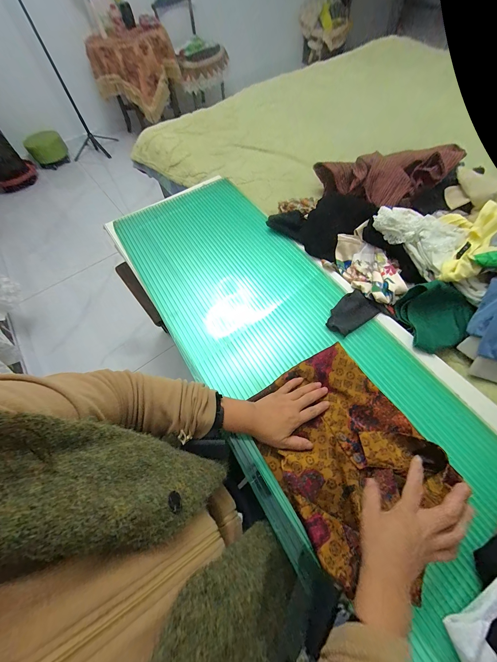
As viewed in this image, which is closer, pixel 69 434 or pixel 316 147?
pixel 69 434

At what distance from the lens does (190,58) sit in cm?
160.8

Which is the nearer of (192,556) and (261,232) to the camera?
(192,556)

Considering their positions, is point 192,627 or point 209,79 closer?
point 192,627

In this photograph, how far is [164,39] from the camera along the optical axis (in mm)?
1375

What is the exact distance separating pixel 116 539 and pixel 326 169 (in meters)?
0.954

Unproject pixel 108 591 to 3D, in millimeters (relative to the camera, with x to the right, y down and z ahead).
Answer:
(-92, 171, 161)

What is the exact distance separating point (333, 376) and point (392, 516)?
22.4 centimetres

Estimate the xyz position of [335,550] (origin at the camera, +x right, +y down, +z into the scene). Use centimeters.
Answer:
(12.5, 31.6, 35.2)

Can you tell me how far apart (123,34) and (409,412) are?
6.158 feet

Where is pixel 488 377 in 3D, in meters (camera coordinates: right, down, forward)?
(0.484, 0.093, 0.493)

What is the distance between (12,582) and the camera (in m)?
0.136

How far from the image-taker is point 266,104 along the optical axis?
1.074m

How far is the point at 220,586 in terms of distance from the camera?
0.209 m

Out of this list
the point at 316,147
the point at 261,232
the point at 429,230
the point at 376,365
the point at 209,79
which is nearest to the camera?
the point at 376,365

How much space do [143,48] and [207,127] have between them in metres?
0.761

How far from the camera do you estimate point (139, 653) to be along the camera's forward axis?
15.5 centimetres

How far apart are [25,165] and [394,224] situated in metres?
2.023

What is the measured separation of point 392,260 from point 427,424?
38.9 centimetres

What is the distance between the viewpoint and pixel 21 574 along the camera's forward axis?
13.8 centimetres

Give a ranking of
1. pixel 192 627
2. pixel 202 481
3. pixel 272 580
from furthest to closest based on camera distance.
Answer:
1. pixel 272 580
2. pixel 202 481
3. pixel 192 627

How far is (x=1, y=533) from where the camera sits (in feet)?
0.435

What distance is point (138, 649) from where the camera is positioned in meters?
0.156
